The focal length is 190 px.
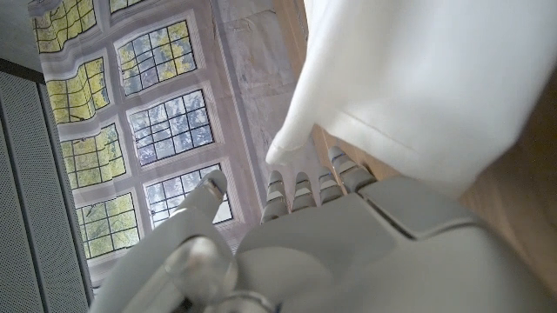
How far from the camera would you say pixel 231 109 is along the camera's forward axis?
603mm

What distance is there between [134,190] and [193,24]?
0.533 m

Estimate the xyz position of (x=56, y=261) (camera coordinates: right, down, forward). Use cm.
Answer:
(-115.6, 48.4, 102.7)

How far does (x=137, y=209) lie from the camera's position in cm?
63.5

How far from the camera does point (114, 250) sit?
66.1cm

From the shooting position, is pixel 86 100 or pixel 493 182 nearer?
pixel 493 182

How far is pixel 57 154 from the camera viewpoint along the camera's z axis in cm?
105.0

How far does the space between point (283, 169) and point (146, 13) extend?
0.659 meters

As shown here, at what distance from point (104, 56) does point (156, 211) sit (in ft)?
1.729

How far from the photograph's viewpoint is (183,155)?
1.994 feet

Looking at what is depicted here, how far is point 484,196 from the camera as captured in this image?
0.332 ft

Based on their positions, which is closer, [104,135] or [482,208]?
[482,208]

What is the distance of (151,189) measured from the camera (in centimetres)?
62.2

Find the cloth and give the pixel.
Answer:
(418,79)

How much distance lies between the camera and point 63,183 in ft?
3.475

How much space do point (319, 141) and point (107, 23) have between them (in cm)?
81.6

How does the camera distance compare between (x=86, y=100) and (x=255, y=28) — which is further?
(x=86, y=100)

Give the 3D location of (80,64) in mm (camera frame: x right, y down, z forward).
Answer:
(-695, -320, 695)
